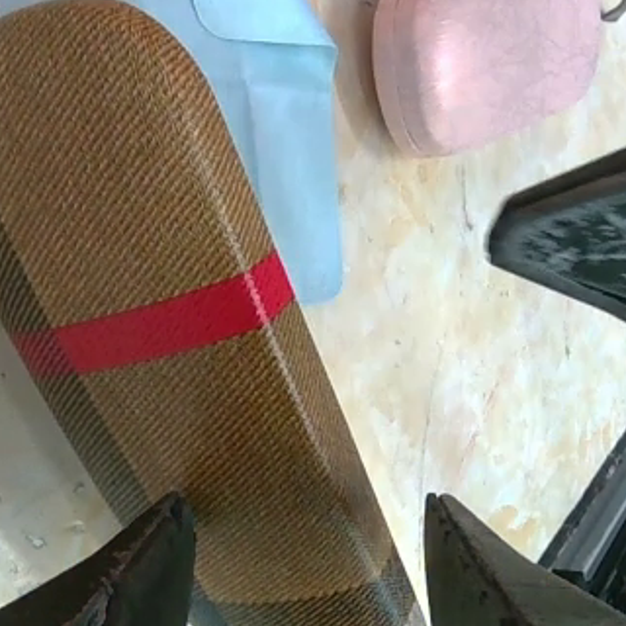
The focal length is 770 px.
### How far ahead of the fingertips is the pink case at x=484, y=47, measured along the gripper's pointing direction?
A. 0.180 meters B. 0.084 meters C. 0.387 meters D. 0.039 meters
A

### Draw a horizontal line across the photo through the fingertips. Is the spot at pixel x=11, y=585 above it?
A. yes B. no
B

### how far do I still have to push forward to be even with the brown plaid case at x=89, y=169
0.023 meters

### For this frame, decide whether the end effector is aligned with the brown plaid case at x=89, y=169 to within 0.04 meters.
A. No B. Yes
A

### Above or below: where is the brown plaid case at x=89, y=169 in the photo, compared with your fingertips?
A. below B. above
B

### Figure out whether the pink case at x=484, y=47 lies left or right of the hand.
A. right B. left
A

